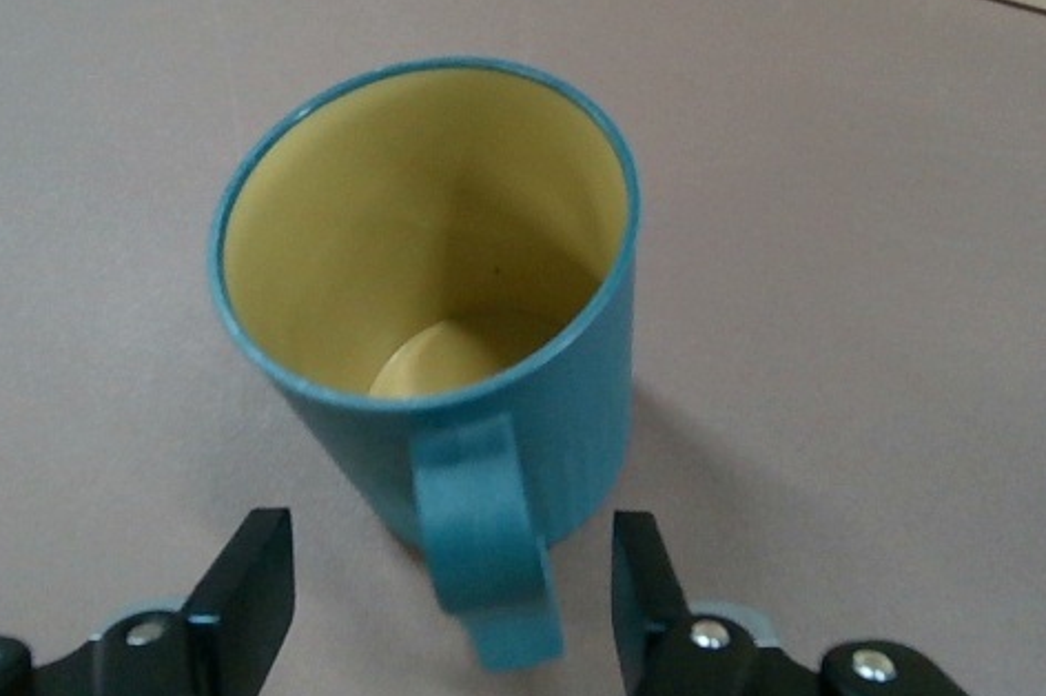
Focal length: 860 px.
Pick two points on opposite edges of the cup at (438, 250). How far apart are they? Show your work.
True size ≈ 11.4 cm
Endpoints: (319, 95), (615, 480)
Size in the image = √((615 - 319)² + (480 - 95)²) = 486 px
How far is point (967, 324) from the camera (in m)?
0.24
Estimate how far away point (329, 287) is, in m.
0.21
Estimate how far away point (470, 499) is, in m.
0.13
